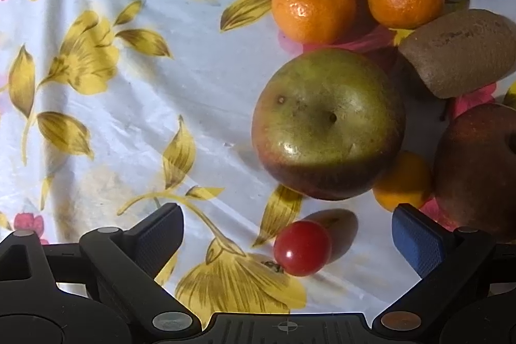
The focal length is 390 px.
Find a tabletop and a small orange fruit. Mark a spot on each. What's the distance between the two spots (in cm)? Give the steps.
Tabletop: at (78, 110), depth ≈ 22.2 cm
Small orange fruit: at (404, 181), depth ≈ 17.6 cm
Difference in the image plane ≈ 19.1 cm
Depth difference = 22.2 - 17.6 = 4.6 cm
Distance = √(difference in the image plane² + depth difference²) = √(19.1² + 4.6²) = 19.6 cm
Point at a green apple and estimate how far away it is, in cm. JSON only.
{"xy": [329, 123], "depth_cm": 15.7}
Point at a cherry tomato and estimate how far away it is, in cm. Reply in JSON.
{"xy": [302, 248], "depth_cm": 17.4}
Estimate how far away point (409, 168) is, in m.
0.177
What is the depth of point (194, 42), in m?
0.230
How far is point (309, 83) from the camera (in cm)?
16.1
